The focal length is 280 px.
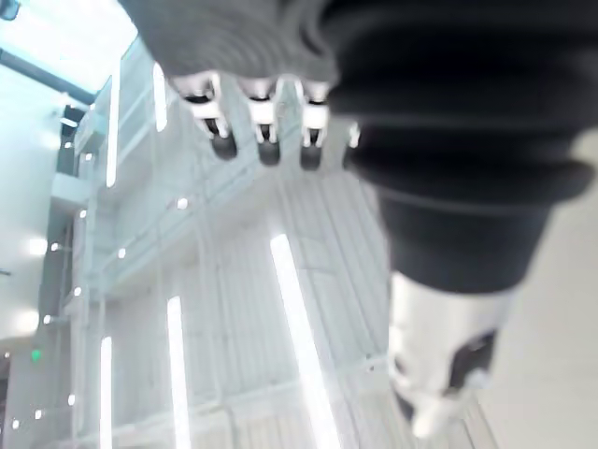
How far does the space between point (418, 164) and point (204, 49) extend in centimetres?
8.1

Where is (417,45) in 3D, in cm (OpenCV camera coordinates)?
(2.5, -4.2, 6.4)

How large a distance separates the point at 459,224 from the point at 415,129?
27mm

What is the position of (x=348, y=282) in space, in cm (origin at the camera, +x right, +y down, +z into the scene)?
(34.1, 40.3, 226.8)

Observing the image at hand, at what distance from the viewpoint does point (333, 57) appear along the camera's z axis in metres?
0.082

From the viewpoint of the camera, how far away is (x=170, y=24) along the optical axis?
0.129 meters

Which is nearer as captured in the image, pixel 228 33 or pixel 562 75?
pixel 562 75

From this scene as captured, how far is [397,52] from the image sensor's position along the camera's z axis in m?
0.066

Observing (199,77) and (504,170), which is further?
(199,77)

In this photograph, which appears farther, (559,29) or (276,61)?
(276,61)

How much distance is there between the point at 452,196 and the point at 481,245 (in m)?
0.020

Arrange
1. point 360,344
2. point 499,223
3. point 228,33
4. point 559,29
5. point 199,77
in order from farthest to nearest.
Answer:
point 360,344, point 199,77, point 228,33, point 499,223, point 559,29

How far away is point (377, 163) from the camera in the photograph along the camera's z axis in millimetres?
67

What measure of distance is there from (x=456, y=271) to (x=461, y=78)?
1.95 inches

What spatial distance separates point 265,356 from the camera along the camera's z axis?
2.399 meters

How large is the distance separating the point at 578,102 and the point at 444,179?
0.025m

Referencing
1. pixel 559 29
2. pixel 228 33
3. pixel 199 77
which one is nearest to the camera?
pixel 559 29

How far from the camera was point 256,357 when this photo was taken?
7.980ft

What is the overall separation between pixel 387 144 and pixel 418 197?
0.015 metres

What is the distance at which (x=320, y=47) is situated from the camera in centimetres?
8.5

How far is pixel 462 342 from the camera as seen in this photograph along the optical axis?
0.155 meters

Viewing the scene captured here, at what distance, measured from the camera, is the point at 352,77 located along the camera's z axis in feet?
0.216

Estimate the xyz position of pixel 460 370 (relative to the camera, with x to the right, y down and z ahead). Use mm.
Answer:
(94, 84, 173)
